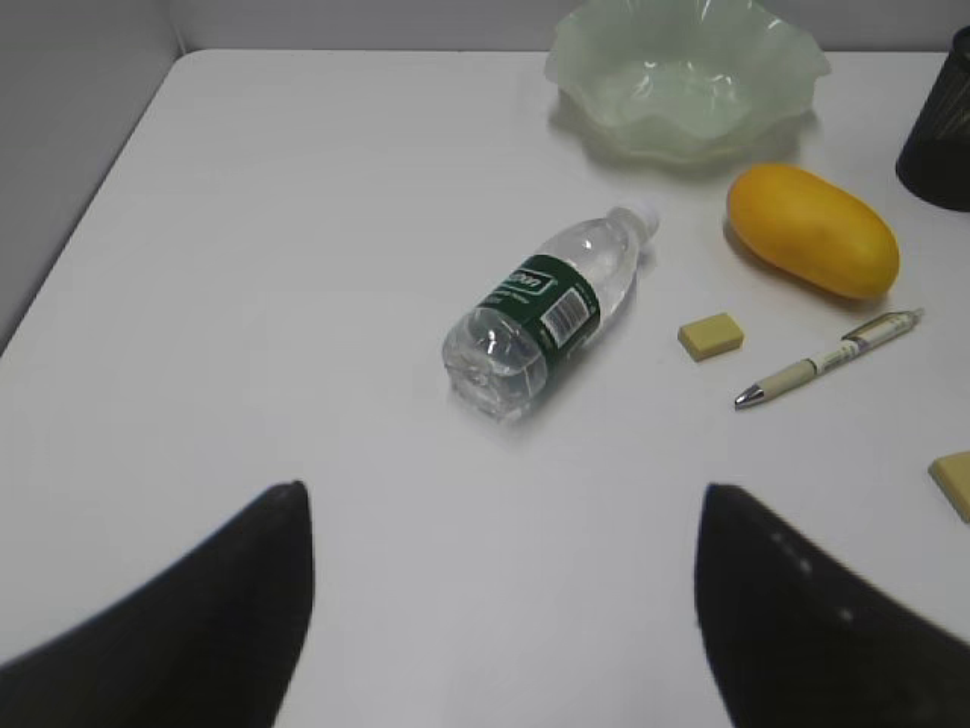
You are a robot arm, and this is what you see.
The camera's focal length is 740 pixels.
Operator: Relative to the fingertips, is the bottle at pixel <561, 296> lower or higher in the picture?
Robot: higher
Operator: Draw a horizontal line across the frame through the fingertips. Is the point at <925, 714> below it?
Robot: yes
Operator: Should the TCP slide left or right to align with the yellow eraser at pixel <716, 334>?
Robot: right
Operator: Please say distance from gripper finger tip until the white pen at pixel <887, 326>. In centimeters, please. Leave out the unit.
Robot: 41.2
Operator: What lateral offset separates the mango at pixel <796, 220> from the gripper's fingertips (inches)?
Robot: right by 7.3
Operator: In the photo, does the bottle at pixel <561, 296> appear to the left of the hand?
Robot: no
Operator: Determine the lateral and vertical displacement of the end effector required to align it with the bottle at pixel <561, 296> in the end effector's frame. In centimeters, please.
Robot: right by 3.8; down by 5.4
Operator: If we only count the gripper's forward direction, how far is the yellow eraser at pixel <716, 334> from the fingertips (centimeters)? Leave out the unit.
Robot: 31.8
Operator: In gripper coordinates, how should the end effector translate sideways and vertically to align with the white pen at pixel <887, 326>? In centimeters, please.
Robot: right by 23.8; down by 8.5
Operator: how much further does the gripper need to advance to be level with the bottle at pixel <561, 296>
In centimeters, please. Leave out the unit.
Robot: 28.7
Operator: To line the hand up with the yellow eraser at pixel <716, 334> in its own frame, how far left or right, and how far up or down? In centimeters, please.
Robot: right by 13.4; down by 8.7
